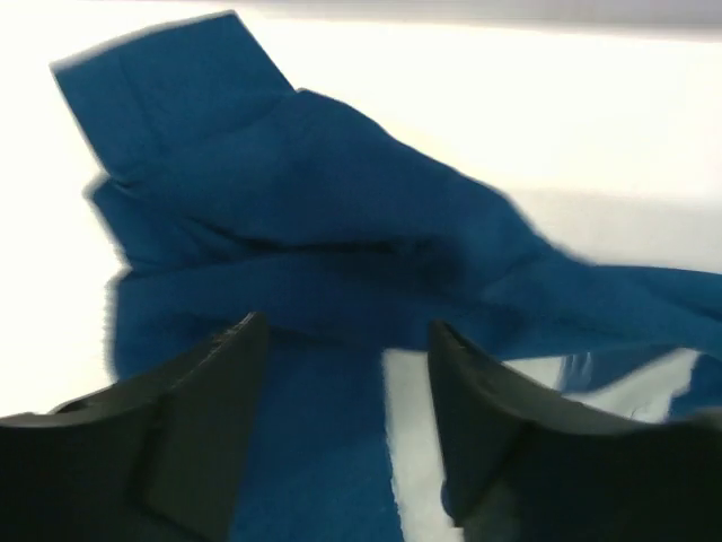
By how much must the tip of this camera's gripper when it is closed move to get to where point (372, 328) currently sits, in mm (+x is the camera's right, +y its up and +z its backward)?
(11, -6, -53)

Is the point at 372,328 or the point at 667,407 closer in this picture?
the point at 372,328

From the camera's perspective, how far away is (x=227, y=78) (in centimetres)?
18.3

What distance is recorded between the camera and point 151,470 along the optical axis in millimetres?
69

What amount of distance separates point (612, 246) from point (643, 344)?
2.41 inches

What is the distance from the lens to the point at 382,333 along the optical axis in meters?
0.205

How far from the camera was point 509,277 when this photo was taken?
0.221 metres

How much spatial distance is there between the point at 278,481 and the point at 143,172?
0.135 meters

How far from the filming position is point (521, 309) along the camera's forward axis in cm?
21.9

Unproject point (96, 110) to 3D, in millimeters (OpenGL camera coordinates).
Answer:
(-102, 64, -170)

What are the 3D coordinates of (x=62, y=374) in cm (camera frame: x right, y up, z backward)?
(-12.0, -4.0, -17.7)

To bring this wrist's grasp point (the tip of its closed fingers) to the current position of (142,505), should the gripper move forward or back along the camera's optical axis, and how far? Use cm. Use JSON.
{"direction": "back", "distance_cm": 8.1}

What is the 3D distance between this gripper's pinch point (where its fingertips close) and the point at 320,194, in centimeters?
6.6

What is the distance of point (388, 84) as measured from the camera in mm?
215

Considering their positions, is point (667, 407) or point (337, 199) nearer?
point (337, 199)

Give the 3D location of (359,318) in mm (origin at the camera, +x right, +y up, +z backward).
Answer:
(0, -19, -200)

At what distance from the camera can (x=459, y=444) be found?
0.094 metres

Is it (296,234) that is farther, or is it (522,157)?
(522,157)

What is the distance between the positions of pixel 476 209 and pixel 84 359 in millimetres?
184

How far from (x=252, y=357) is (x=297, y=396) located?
2.69 inches

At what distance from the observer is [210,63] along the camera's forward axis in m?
0.181

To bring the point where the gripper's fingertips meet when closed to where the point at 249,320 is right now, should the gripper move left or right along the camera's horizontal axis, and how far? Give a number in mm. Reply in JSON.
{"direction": "left", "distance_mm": 28}

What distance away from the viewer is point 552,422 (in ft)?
0.215
